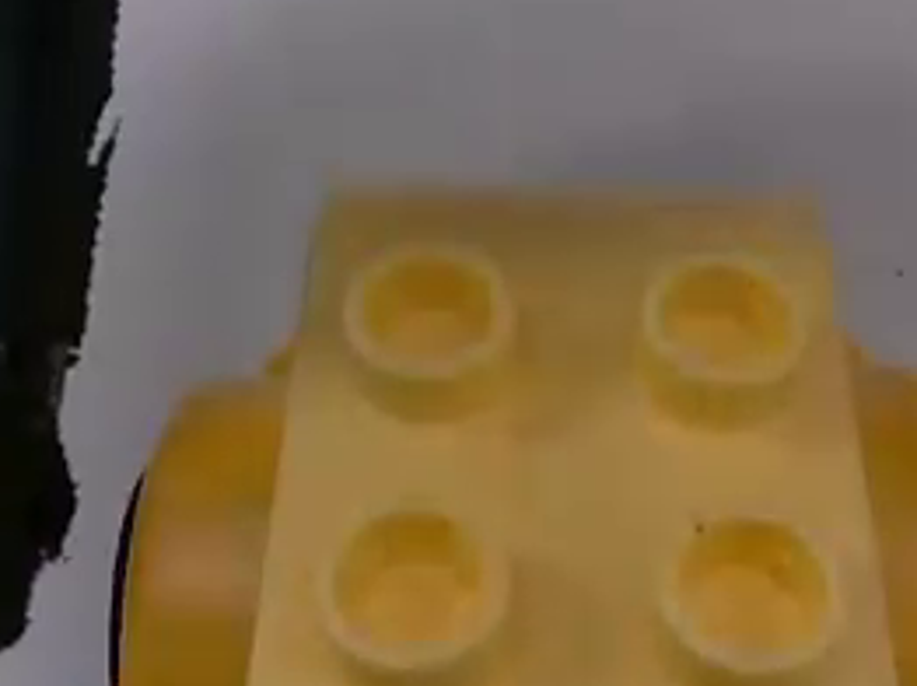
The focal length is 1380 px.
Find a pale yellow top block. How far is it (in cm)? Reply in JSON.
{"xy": [509, 435], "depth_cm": 7.8}
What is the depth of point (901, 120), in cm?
15.7
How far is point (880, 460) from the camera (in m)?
0.088
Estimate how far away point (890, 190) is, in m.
0.150
